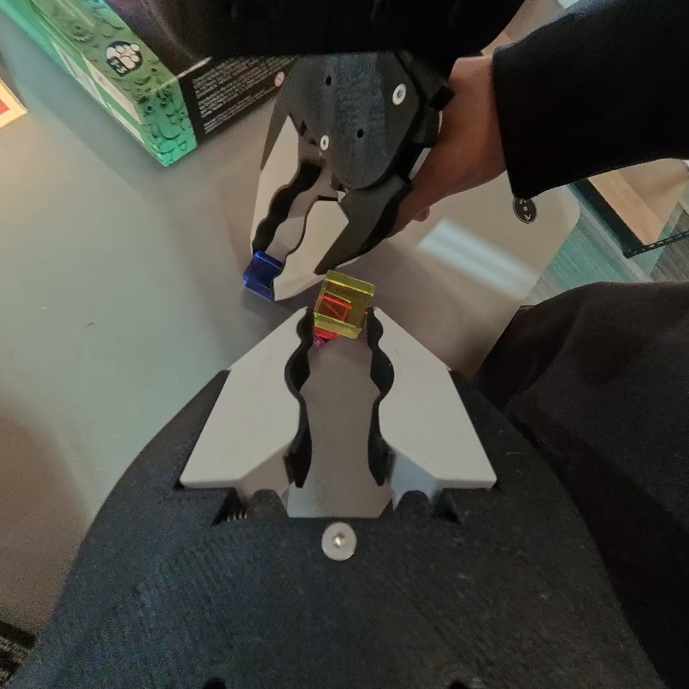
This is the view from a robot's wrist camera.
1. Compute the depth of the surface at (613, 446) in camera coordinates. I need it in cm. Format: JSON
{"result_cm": 17}
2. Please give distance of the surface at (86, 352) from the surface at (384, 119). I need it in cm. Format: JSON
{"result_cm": 24}
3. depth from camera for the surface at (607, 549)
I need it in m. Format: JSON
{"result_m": 0.15}
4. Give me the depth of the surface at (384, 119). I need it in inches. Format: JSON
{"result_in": 5}
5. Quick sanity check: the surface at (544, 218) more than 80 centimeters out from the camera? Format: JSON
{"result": false}
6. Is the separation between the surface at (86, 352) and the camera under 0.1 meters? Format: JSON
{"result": false}
